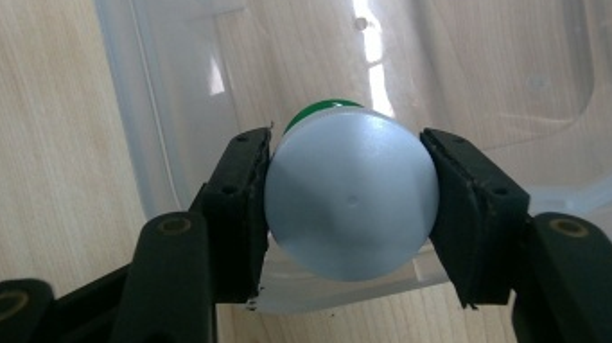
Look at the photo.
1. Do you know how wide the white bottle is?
3.9 cm, roughly.
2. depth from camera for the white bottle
The white bottle sits about 8.6 cm away.
